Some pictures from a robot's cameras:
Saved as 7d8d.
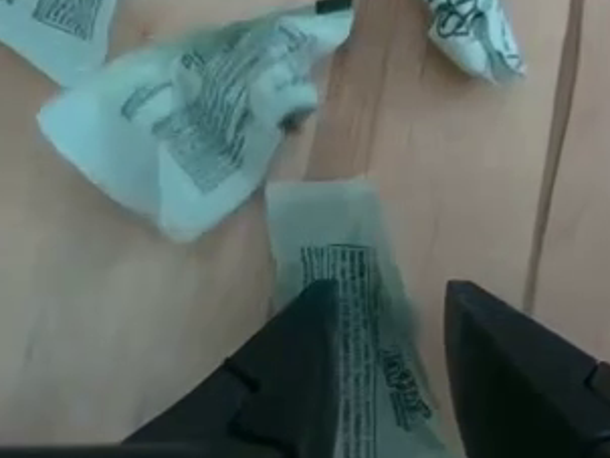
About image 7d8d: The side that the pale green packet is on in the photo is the left.
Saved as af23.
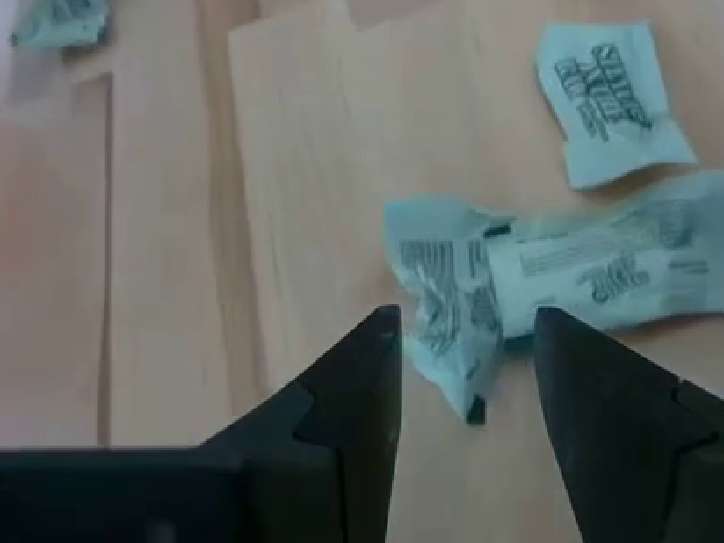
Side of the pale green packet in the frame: right.
